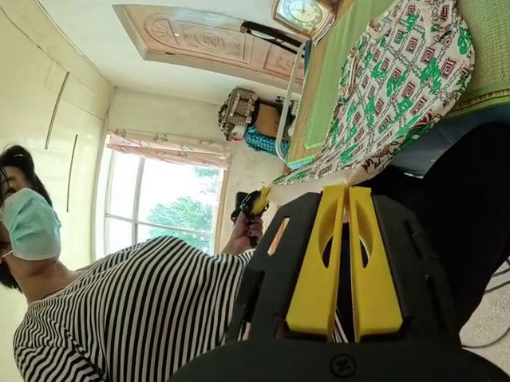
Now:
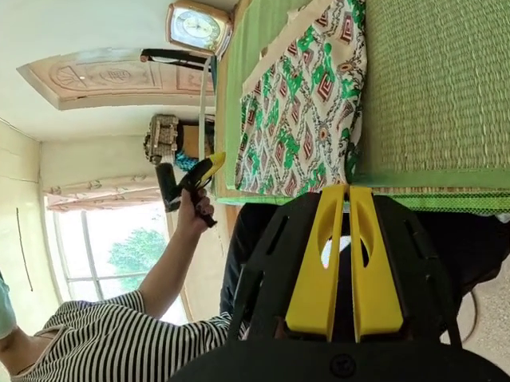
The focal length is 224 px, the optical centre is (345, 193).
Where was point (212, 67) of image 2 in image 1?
[306, 51]
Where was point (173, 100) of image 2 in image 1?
[257, 78]
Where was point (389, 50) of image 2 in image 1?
[494, 36]
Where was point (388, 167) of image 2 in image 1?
[494, 92]
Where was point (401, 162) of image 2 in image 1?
[503, 88]
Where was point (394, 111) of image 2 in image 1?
[499, 62]
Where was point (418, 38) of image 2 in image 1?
out of view
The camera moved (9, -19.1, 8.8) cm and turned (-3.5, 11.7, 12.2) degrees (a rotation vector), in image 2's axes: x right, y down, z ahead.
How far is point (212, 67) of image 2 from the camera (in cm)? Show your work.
Match in image 1: (306, 51)
Lens distortion: too large to triangulate
Depth: about 120.6 cm
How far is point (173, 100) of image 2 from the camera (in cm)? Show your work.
Match in image 1: (257, 78)
Lens distortion: too large to triangulate
Depth: about 177.3 cm
